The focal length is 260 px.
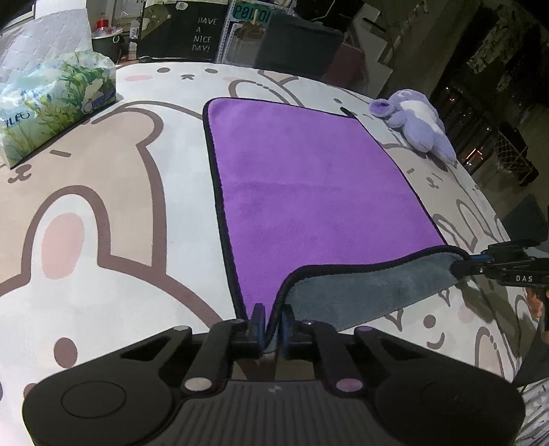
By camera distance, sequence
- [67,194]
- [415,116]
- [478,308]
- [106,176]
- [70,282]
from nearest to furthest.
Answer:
[70,282] < [67,194] < [106,176] < [478,308] < [415,116]

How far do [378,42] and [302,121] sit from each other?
7.021ft

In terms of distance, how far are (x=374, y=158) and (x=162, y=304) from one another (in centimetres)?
34.0

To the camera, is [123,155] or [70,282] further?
[123,155]

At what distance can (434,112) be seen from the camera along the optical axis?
1.520 ft

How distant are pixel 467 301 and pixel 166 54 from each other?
6.907 ft

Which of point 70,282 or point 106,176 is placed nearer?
point 70,282

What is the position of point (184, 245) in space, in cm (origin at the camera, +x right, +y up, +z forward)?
(-6.8, 0.4, 18.6)

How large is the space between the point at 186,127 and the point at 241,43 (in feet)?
5.73

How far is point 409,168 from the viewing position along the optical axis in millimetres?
388

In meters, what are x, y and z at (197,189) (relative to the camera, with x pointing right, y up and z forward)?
(-0.068, 0.055, 0.218)

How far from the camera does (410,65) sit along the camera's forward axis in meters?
2.04

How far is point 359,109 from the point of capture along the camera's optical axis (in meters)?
0.46

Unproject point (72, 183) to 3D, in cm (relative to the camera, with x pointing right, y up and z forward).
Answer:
(-18.6, 6.3, 17.8)

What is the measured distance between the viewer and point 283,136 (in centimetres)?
29.5

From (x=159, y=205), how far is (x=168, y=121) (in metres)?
0.13

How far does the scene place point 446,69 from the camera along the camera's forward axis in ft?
5.83

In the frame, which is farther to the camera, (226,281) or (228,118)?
(228,118)

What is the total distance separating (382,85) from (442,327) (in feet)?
8.36

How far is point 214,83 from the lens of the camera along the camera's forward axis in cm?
34.0

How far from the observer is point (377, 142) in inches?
15.27

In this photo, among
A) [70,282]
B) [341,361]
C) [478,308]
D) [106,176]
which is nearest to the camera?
[341,361]

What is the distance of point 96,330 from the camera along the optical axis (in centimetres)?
13.3
